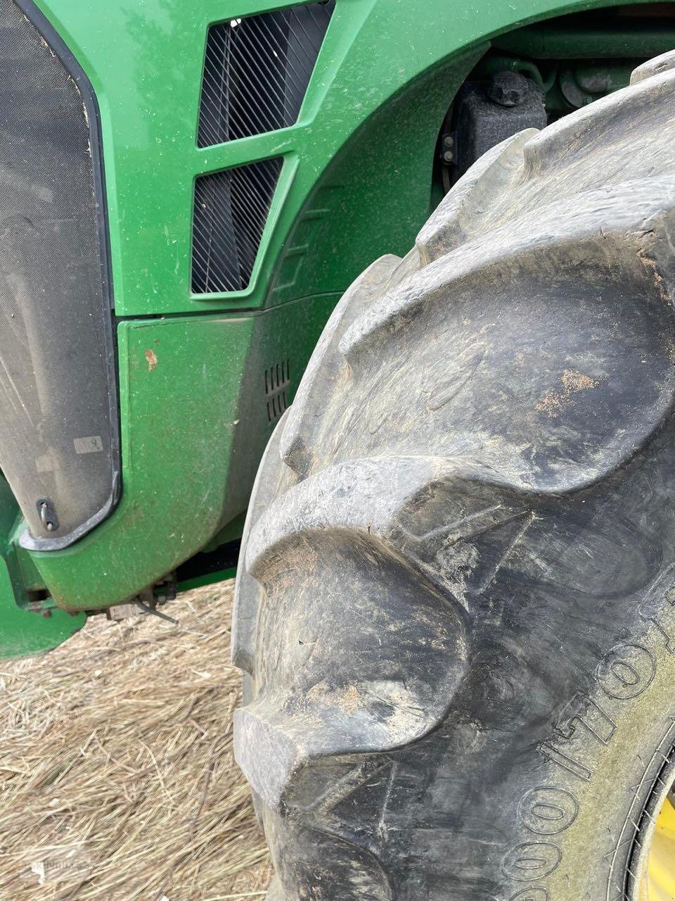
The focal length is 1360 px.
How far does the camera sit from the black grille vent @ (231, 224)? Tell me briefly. Roughly 1.97 metres.
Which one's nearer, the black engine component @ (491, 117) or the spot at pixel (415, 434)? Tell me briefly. The nearer one is the spot at pixel (415, 434).
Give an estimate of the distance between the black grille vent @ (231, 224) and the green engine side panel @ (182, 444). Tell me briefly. My estimate is 0.33 metres.
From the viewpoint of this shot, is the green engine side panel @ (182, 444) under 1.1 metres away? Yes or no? No
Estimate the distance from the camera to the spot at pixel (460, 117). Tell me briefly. Approximately 2.11 metres.
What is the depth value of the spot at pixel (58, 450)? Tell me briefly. Its depth is about 2.05 metres.
